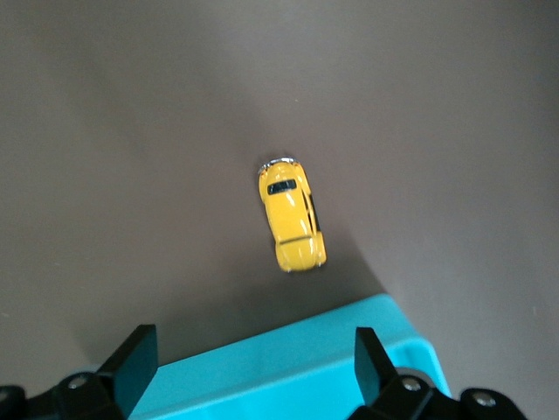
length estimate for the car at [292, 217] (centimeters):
10.8
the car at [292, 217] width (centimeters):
4.5
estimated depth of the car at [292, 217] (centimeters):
31.2
